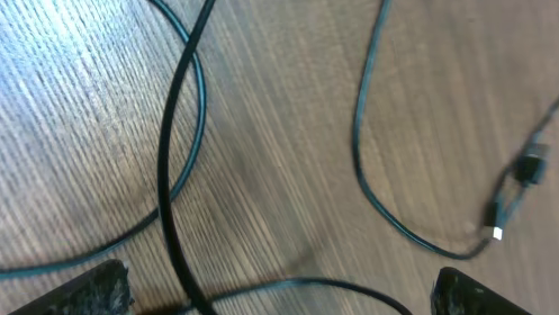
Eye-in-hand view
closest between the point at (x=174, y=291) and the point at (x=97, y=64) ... The point at (x=97, y=64)
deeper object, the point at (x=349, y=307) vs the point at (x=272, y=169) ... The point at (x=349, y=307)
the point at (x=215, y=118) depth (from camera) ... 16.0 cm
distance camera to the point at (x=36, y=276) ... 14.0 cm
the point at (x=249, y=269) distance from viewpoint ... 17.5 cm
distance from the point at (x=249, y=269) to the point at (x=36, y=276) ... 8.6 cm
